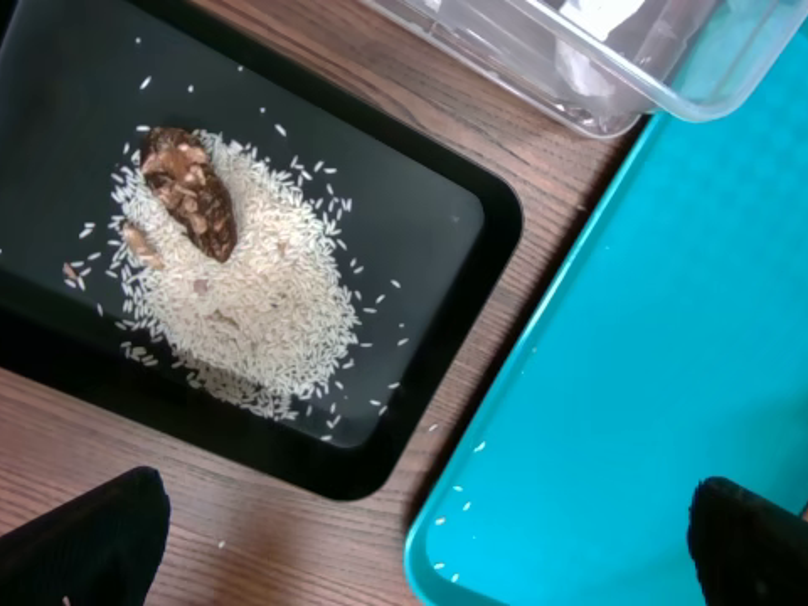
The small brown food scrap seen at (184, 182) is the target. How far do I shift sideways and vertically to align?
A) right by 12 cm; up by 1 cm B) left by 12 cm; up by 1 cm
B

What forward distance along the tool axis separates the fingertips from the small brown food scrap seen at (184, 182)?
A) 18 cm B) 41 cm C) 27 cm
A

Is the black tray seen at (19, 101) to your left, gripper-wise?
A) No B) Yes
B

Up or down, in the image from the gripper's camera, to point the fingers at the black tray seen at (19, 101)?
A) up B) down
A

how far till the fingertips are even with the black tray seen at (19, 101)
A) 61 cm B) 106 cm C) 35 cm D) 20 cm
D

